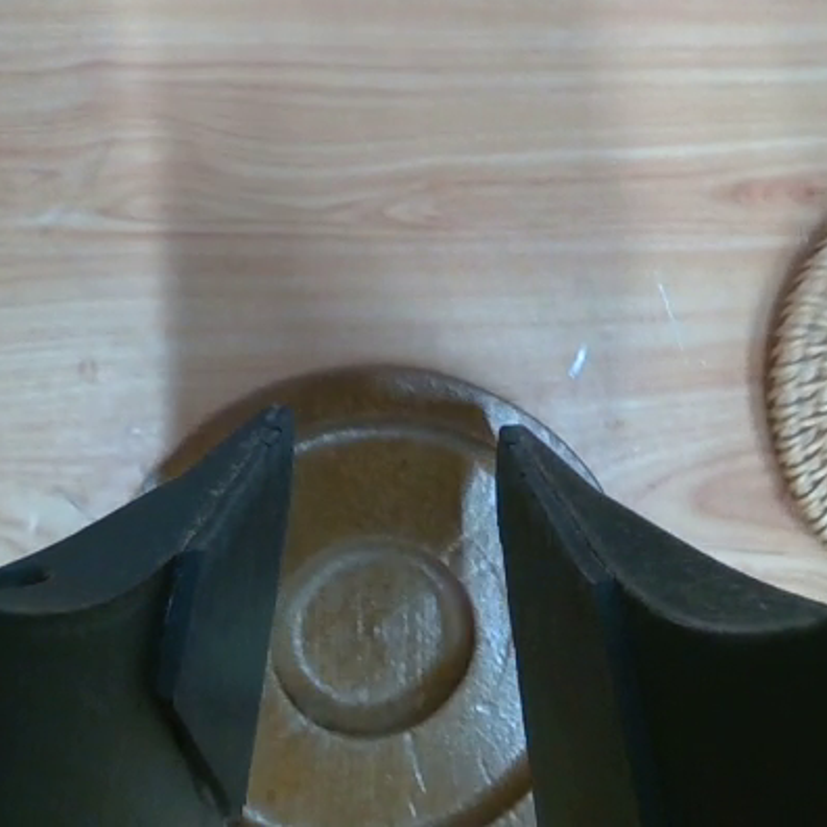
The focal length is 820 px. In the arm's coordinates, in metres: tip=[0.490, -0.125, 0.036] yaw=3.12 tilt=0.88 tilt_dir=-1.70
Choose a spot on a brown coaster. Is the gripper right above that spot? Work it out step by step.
Brown coaster: pixel (389, 706)
Where the gripper would land: (383, 426)
Offset right in the image ≈ 0.003 m
Offset up in the image ≈ -0.057 m
Image right, in the arm's axes = (cos(yaw), sin(yaw)) = (cos(3.12), sin(3.12)) = (-1.000, 0.022)
Image up, in the arm's axes = (-sin(yaw), cos(yaw)) = (-0.022, -1.000)
Move = offset right × image right + offset up × image up = 0.003 × (-1.000, 0.022) + (-0.057) × (-0.022, -1.000) = (-0.002, 0.057) m
Goal = tip + move = (0.490, -0.125) + (-0.002, 0.057) = (0.488, -0.068) m
Length of the move = √((-0.002)² + 0.057²) = 0.057 m
Lined up (within 0.02 m)? 0.057 ≥ 0.02, so no
